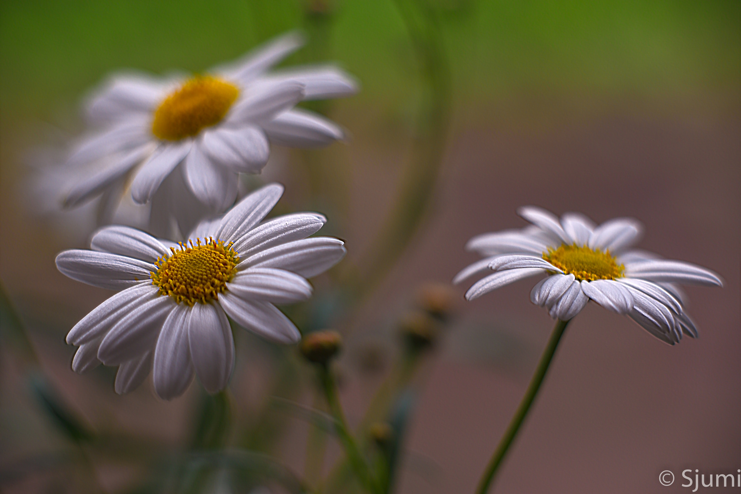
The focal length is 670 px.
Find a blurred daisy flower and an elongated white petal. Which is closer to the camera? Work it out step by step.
Blurred daisy flower: at (198, 134), depth ~ 11.3 cm
Elongated white petal: at (299, 256), depth ~ 8.5 cm
Depths: 8.5 < 11.3
Answer: elongated white petal
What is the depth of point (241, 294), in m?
0.08
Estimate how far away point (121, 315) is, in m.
0.09
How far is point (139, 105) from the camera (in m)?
0.13
